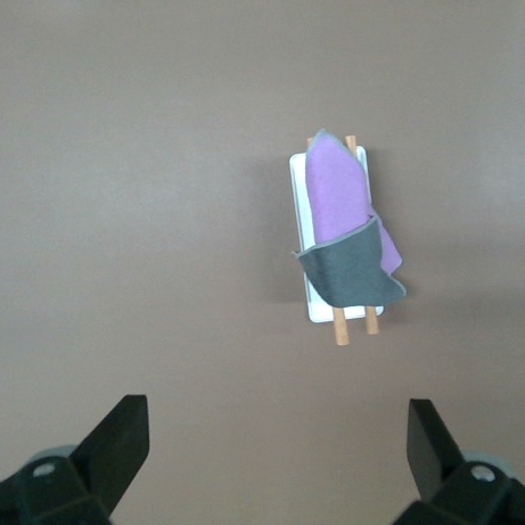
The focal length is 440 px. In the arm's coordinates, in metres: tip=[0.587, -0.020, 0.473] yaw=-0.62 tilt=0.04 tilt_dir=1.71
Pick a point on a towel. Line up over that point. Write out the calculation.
Towel: at (347, 230)
Spot straight below the gripper: (309, 280)
Offset right in the image ≈ 0.048 m
Offset up in the image ≈ 0.070 m
Image right, in the arm's axes = (cos(yaw), sin(yaw)) = (cos(-0.62), sin(-0.62)) = (0.814, -0.581)
Image up, in the arm's axes = (-sin(yaw), cos(yaw)) = (0.581, 0.814)
Move = offset right × image right + offset up × image up = 0.048 × (0.814, -0.581) + 0.070 × (0.581, 0.814) = (0.080, 0.029) m
New position = tip + move = (0.587, -0.020) + (0.080, 0.029) = (0.667, 0.009) m
Distance to move = √(0.080² + 0.029²) = 0.085 m
Already lined up (within 0.02 m)? 0.085 ≥ 0.02, so no
